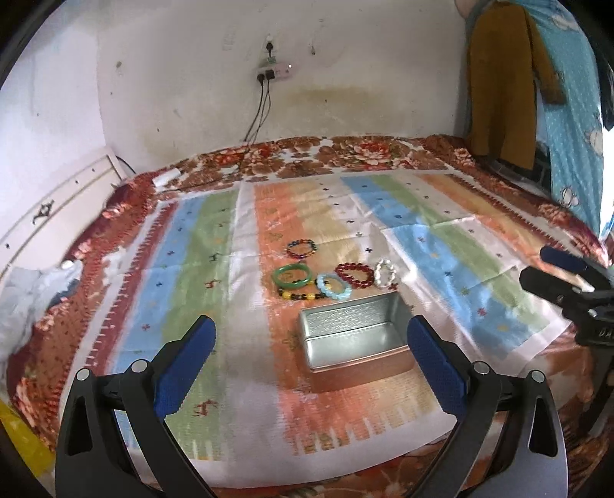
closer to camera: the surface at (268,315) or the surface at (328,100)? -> The surface at (268,315)
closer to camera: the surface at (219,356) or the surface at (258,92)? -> The surface at (219,356)
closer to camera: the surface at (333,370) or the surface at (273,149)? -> The surface at (333,370)
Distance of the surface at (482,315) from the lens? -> 13.1 inches
